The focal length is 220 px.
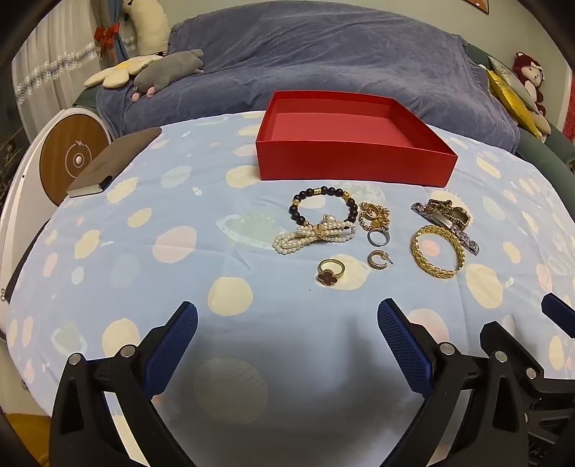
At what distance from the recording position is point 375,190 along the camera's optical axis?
0.23 metres

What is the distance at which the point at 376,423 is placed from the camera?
0.315 ft

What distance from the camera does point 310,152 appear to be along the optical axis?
0.22 metres

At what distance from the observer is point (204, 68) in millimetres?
969

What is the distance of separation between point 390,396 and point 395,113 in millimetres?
443

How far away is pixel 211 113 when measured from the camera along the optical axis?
770 millimetres

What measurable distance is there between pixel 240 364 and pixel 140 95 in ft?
4.19

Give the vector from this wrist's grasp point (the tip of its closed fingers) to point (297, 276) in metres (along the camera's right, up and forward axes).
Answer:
(0.007, 0.009, 0.038)

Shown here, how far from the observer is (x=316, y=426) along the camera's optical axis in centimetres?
10.0

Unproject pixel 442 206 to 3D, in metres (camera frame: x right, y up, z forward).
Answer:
(0.172, 0.039, 0.203)

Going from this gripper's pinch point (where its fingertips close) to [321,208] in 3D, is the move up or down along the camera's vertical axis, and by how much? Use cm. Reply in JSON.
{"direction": "up", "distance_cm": 6.7}

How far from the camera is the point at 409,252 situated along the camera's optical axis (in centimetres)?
17.8

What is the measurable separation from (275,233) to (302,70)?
0.90m

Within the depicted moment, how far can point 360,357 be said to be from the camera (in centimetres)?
12.7

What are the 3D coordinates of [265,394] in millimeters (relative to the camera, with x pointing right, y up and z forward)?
(-14, -95, 114)

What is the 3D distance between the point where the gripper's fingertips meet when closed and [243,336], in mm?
43

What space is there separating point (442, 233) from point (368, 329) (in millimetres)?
132

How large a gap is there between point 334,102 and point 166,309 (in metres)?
0.43

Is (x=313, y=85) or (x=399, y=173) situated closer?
(x=399, y=173)

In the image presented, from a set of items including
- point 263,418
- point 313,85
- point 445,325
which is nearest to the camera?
point 263,418

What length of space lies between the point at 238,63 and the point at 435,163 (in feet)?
4.03

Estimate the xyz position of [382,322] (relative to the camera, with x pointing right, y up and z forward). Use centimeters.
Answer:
(5.1, -4.3, 10.7)

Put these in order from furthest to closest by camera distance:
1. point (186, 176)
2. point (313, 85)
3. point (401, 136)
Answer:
point (313, 85) > point (401, 136) > point (186, 176)

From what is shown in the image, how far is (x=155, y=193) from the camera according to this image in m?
0.25

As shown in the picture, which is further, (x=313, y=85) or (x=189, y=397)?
(x=313, y=85)

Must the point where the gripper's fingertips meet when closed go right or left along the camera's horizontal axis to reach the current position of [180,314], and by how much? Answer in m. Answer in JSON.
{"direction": "left", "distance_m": 0.052}

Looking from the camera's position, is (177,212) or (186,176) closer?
(177,212)
